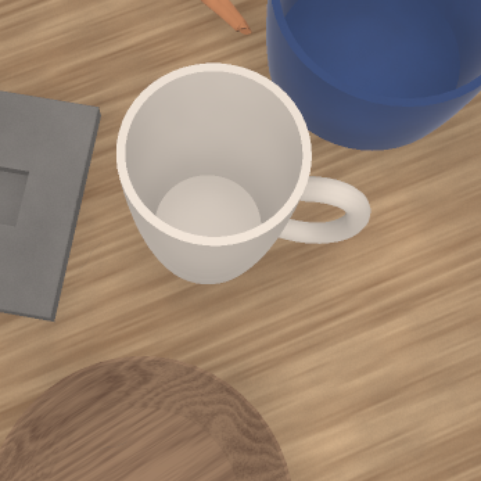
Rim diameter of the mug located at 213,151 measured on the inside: 6.6 cm
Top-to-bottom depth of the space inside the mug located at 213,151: 9.4 cm
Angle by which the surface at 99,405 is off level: 41 deg
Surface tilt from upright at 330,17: 90 deg
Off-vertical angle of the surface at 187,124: 3 deg
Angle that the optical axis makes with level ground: 74 deg
